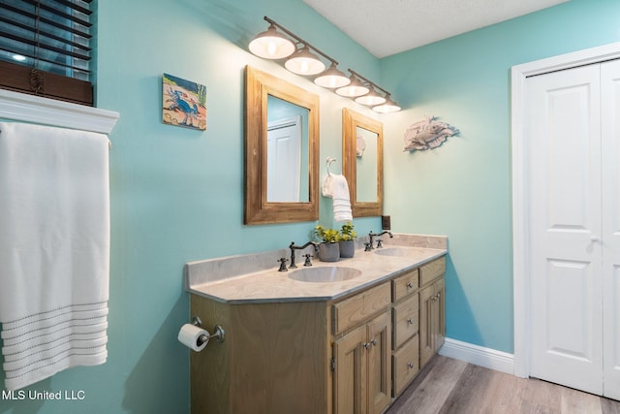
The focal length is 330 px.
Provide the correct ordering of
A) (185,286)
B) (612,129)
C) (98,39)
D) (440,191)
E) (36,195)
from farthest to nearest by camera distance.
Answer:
(440,191)
(612,129)
(185,286)
(98,39)
(36,195)

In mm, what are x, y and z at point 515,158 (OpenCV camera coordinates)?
(1367, -322, 2160)

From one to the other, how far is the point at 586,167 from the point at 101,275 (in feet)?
8.41

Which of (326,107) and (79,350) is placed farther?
(326,107)

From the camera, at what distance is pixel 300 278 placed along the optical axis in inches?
69.5

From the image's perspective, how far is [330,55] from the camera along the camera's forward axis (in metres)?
2.24

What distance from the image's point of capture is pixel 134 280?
126cm

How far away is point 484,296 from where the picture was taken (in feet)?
7.59

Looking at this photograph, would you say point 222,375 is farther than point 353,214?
No

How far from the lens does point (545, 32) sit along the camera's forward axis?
6.86ft

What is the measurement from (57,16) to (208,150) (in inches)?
27.0

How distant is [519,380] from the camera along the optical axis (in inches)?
83.6

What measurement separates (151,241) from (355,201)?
1.50 m

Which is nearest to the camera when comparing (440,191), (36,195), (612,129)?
(36,195)

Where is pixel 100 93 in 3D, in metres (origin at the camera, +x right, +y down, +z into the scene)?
(-0.75, -0.41, 1.17)

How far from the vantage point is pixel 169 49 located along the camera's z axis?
1.36 m

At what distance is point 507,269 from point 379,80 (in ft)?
5.82

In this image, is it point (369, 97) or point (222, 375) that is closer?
point (222, 375)

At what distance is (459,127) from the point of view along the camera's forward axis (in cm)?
240

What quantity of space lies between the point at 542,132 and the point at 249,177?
1891mm

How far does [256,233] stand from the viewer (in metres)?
1.71

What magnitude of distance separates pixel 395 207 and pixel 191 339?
1.95 m

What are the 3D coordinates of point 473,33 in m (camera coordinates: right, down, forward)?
(1.18, -1.26, 2.36)
